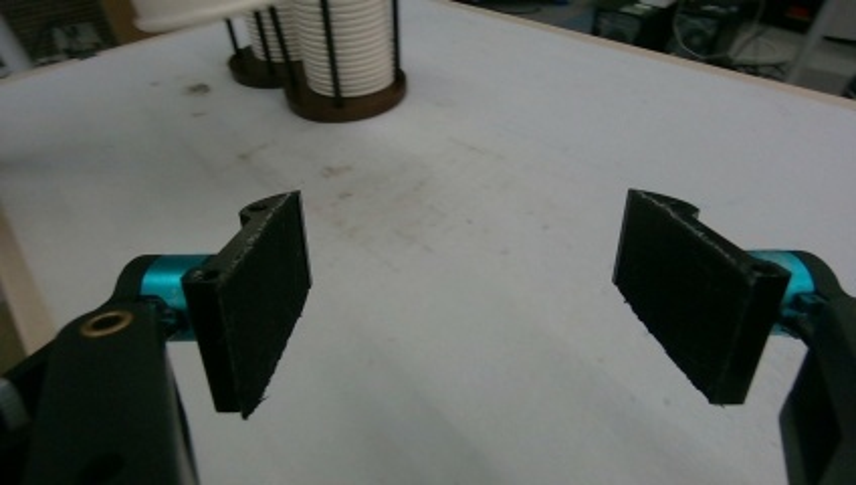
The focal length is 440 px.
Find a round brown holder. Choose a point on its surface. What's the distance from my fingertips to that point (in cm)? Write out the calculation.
Where the fingertips would meet: pixel (462, 267), depth ≈ 11.2 cm
Round brown holder: pixel (313, 106), depth ≈ 35.6 cm
Ahead = object depth - fingertip depth = 35.6 - 11.2 = 24.4 cm
Right of the fingertips ≈ -10.1 cm
Down from the fingertips ≈ -11.7 cm
Straight-line distance = √(ahead² + right² + down²) = √(24.4² + (-10.1)² + (-11.7)²) = 28.9 cm
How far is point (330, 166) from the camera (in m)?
0.309
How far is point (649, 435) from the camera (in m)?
0.168
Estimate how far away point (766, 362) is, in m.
0.188
